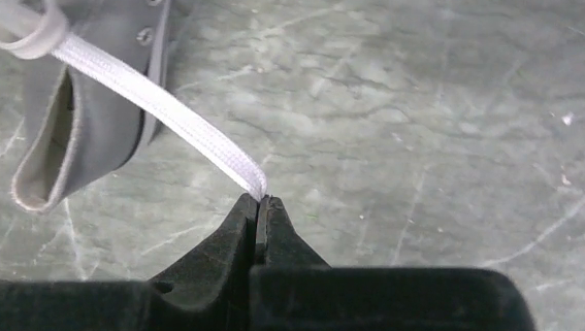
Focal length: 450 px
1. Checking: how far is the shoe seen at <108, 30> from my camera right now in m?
0.172
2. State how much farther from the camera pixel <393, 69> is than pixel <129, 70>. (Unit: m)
0.082
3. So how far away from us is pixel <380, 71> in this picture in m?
0.226
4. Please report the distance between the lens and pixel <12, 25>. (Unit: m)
0.132
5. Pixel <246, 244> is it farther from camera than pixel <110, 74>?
no
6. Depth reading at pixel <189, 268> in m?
0.088
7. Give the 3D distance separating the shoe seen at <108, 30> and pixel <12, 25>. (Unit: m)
0.043
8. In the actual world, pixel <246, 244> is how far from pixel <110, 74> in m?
0.078
